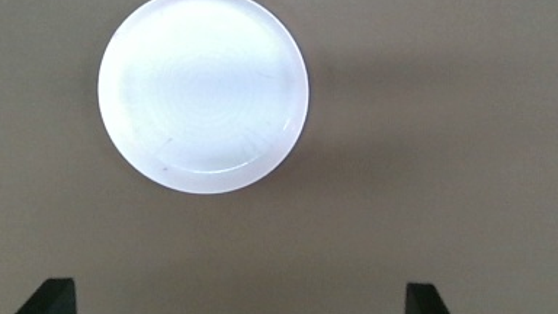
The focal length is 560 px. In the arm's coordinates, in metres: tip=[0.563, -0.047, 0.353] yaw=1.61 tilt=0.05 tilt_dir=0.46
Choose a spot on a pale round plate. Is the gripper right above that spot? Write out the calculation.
Pale round plate: at (202, 77)
Going straight down, the gripper lands at: (258, 92)
Gap right in the picture ≈ -0.050 m
Gap up in the picture ≈ 0.015 m
Picture right, in the arm's axes = (cos(yaw), sin(yaw)) = (cos(1.61), sin(1.61)) = (-0.039, 0.999)
Picture up, in the arm's axes = (-sin(yaw), cos(yaw)) = (-0.999, -0.039)
Move = gap right * picture right + gap up * picture up = -0.050 * (-0.039, 0.999) + 0.015 * (-0.999, -0.039) = (-0.013, -0.051) m
Goal = tip + move = (0.563, -0.047) + (-0.013, -0.051) = (0.550, -0.098) m
Distance to move = sqrt((-0.013)^2 + (-0.051)^2) = 0.053 m
Lined up (within 0.02 m)? 0.053 >= 0.02, so no
